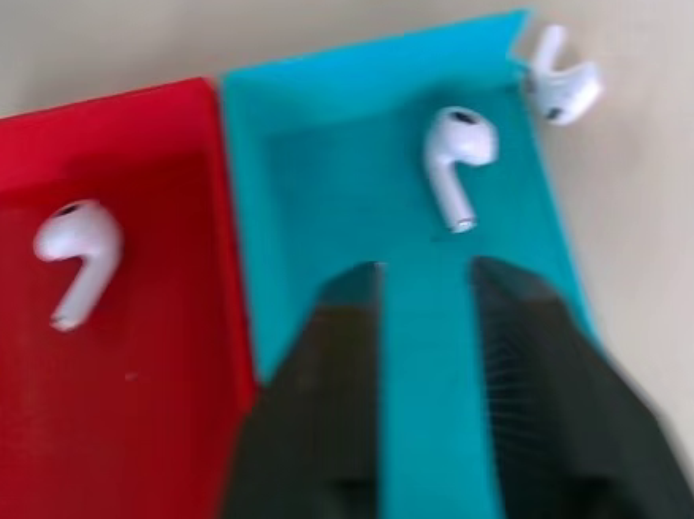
The camera is separated from the earbuds near (75, 252) by 0.164 m.
Between pixel (32, 244) and pixel (480, 146), the one more in the foreground is pixel (480, 146).
The direct distance between pixel (690, 119) and the earbuds near (75, 252) works out to 0.173 m.
